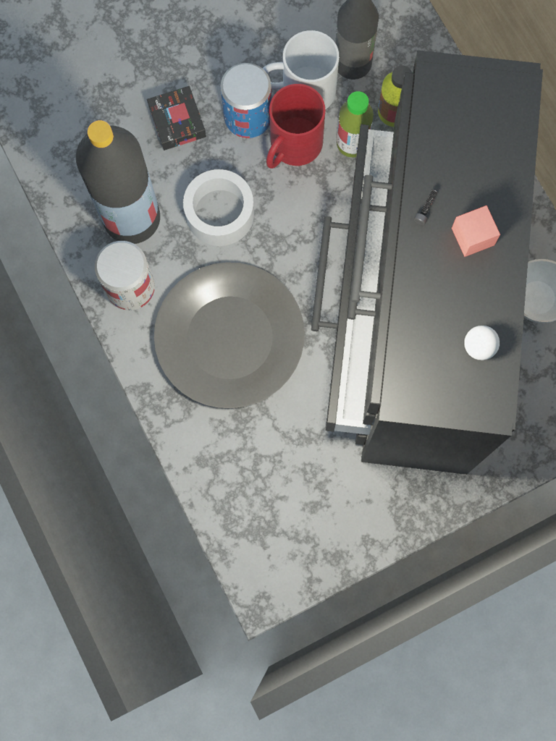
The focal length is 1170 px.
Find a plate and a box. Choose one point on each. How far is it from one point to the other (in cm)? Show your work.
Plate: at (229, 335), depth ≈ 172.9 cm
Box: at (177, 118), depth ≈ 177.9 cm
Difference across the image ≈ 34.2 cm
Depth difference = 177.9 - 172.9 = 5.0 cm
Total distance = √(difference across the image² + depth difference²) = √(34.2² + 5.0²) = 34.6 cm
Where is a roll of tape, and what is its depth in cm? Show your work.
Position in the image: (210, 185)
Edge pixels: (213, 170), (224, 244)
Size in pixels = √((224 - 213)² + (244 - 170)²) = 75 px
Physical size ≈ 11.2 cm
Depth = focal length × physical size / size in pixels = 1170 × 11.2 / 75 = 174.7 cm
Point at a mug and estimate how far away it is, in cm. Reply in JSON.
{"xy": [310, 64], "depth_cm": 181.5}
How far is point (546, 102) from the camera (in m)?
2.07
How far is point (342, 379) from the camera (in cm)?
156.2
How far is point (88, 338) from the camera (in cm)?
249.1
